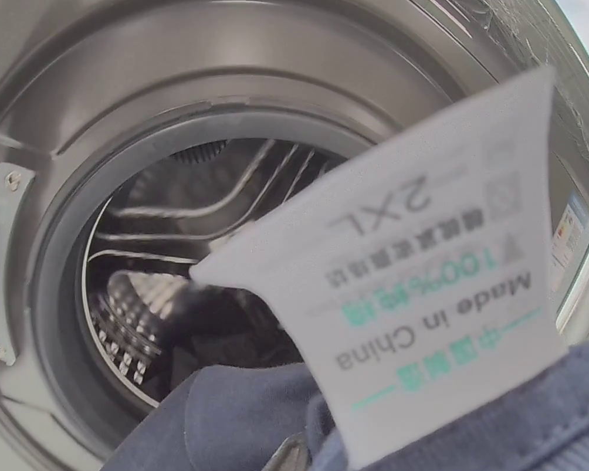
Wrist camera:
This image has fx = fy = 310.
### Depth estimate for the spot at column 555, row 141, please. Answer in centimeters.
Around 21 cm

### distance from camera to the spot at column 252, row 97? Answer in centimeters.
Around 16 cm

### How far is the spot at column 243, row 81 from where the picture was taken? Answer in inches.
Around 6 in

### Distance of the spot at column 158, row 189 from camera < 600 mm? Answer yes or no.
Yes

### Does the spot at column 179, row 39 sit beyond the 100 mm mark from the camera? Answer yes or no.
Yes

